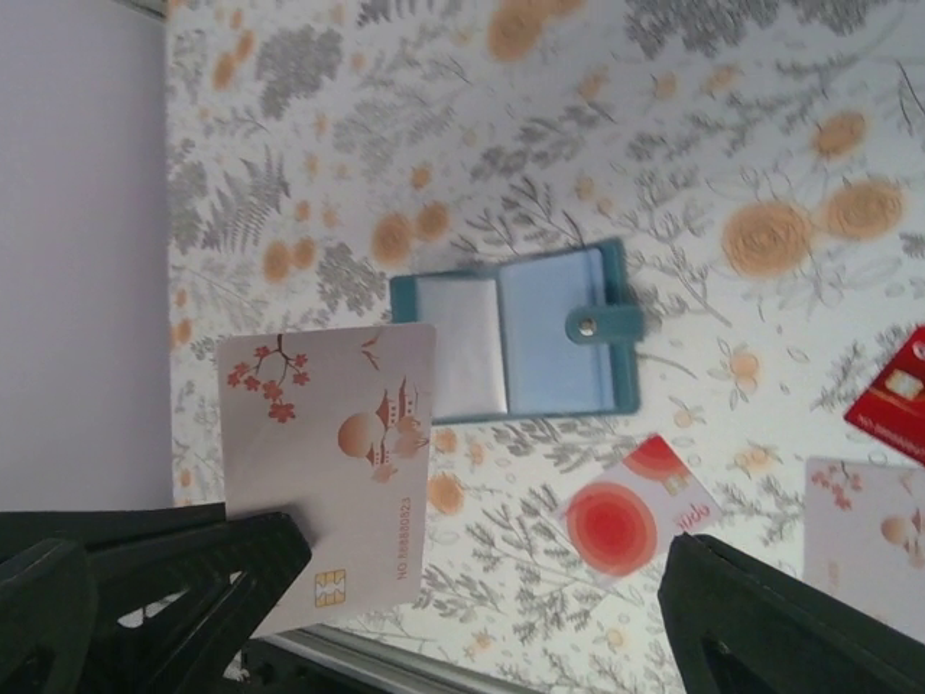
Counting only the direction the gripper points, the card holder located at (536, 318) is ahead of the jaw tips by 29.4 centimetres.
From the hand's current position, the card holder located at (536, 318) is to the right.
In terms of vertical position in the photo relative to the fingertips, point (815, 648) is further down.
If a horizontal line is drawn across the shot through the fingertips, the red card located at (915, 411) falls above it.
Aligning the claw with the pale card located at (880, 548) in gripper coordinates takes 22.7 centimetres right and 13.0 centimetres down.
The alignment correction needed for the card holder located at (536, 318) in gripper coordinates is 9.4 centimetres right and 7.7 centimetres down.
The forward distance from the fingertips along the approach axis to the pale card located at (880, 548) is 15.0 centimetres.
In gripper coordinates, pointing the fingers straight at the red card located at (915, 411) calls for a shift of 23.7 centimetres right and 7.0 centimetres down.
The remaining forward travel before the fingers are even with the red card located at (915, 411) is 17.1 centimetres.
